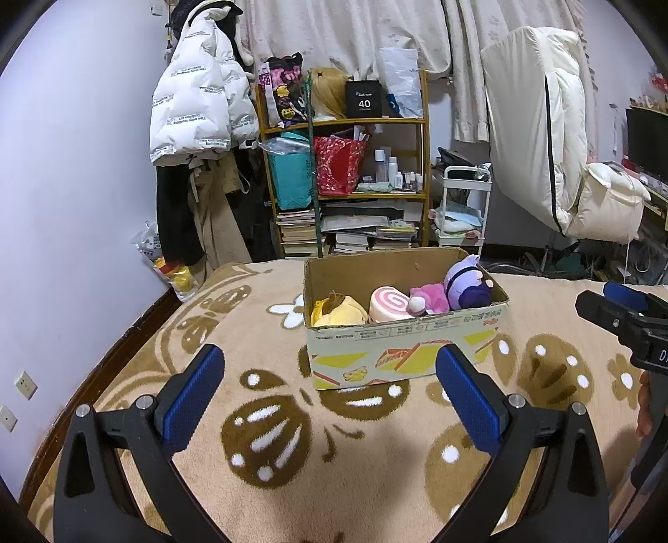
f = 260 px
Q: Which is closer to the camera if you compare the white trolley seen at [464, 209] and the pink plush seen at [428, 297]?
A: The pink plush
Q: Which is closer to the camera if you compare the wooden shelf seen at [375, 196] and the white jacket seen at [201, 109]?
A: The white jacket
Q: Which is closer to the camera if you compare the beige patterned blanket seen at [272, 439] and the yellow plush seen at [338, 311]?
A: The beige patterned blanket
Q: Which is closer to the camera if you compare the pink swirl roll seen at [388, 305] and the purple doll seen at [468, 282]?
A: The purple doll
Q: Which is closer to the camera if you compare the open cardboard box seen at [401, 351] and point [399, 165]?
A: The open cardboard box seen at [401, 351]
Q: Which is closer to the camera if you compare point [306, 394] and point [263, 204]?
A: Point [306, 394]
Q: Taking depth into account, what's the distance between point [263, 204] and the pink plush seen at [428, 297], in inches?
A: Roughly 41 inches
